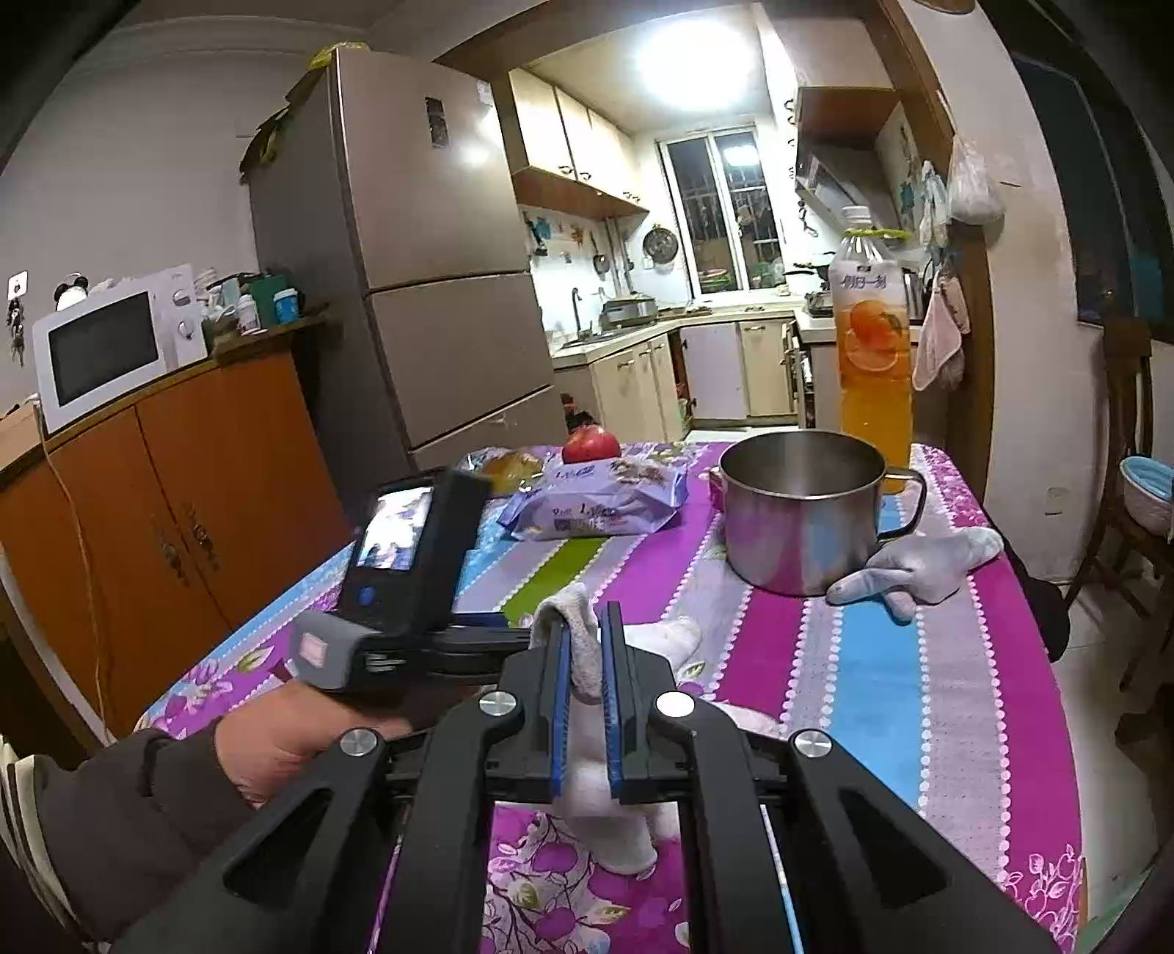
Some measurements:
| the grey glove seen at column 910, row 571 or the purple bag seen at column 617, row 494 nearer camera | grey glove |
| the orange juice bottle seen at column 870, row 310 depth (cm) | 33.3 |
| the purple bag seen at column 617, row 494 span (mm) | 194 |
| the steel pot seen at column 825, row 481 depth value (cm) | 36.4 |
